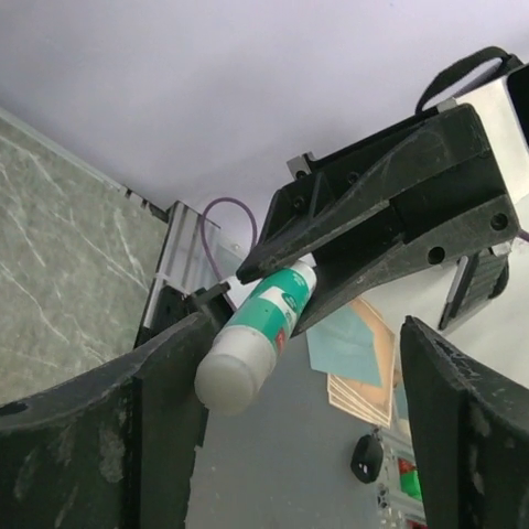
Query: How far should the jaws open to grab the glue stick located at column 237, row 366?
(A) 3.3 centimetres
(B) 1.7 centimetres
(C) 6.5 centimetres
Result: B
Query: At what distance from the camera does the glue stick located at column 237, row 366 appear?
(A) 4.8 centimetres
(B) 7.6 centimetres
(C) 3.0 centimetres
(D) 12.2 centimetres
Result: D
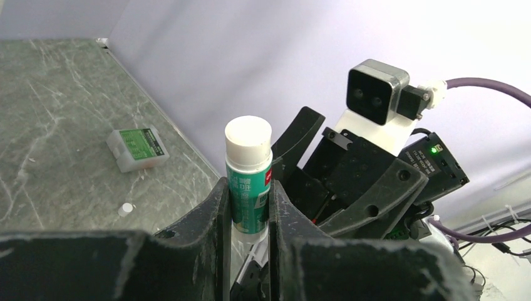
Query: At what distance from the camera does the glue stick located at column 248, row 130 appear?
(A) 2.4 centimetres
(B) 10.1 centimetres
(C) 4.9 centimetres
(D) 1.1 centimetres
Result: B
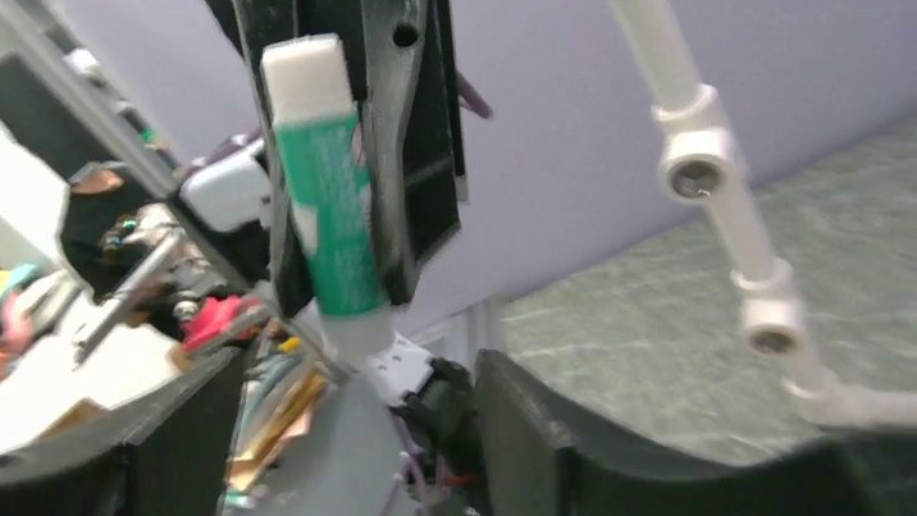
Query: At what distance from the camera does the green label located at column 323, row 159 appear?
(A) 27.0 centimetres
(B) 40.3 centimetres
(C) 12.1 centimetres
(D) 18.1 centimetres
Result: C
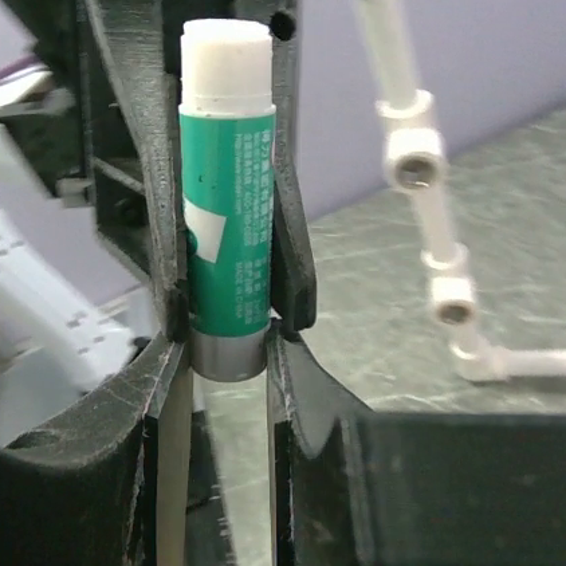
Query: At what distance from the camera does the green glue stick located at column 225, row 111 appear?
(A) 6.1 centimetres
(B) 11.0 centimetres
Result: B
